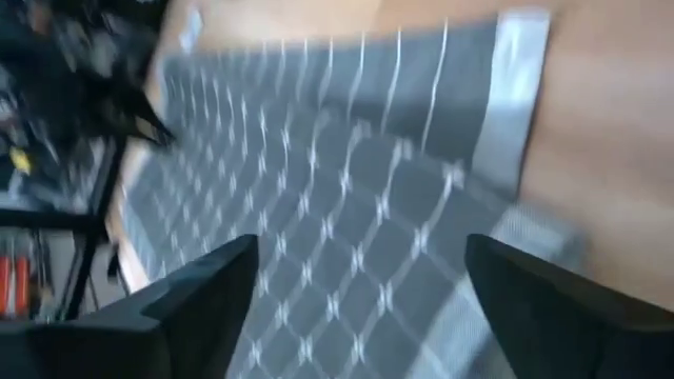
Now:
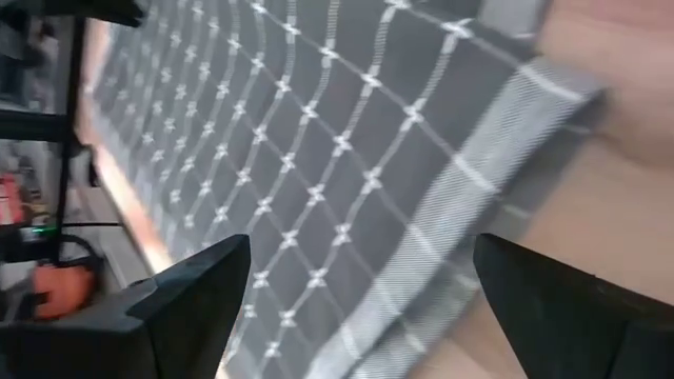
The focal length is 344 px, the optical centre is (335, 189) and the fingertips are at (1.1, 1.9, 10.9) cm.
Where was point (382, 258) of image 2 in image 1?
[398, 375]
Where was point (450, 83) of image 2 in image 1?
[449, 220]
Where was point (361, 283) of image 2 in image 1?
out of view
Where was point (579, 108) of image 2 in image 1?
[562, 246]
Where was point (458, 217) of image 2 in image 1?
[465, 343]
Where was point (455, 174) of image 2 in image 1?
[460, 302]
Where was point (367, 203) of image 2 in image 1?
[381, 322]
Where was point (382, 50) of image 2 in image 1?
[391, 188]
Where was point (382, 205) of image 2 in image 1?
[396, 325]
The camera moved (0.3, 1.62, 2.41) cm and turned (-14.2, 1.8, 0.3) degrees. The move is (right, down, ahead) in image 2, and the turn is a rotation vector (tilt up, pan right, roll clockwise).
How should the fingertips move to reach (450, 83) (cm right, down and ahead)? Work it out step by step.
Same point in image 1: (449, 220)
Lens distortion: small
Without the rotation = (449, 220) rotated by (14.2, -1.8, -0.3) degrees = (438, 134)
Shift in y = 134 − 83 = 51 px
Pixels from centre = 134 − 189 = -55 px
Depth = (focal length × move down − pixels from centre × move ahead) / shift = (344 × 1.62 − (-55) × 2.41) / 51 = (557.28 − (-132.55)) / 51 = 689.83 / 51 = 13.5 cm
Right of the camera = (x − centre x) × depth / focal length = (450 − 335) × 13.5 / 344 = 4.5 cm
Down from the camera = (y − centre y) × depth / focal length = (83 − 189) × 13.5 / 344 = -4.2 cm
Offset = (right, down, depth) − fingertips = (4.5, -4.2, 13.5) − (1.1, 1.9, 10.9) = (3.4, -6.1, 2.6) cm
Between the fingers? no
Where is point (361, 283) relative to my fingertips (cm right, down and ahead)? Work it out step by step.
Same point in image 1: out of view, so can't triangulate
Depth ≈ 17.0 cm
Right of the camera = (x − centre x) × depth / focal length = (361 − 335) × 17.0 / 344 = 1.3 cm
Down from the camera = (y − centre y) × depth / focal length = (283 − 189) × 17.0 / 344 = 4.6 cm
Offset = (right, down, depth) − fingertips = (1.3, 4.6, 17.0) − (1.1, 1.9, 10.9) = (0.2, 2.7, 6.1) cm
Between the fingers? no
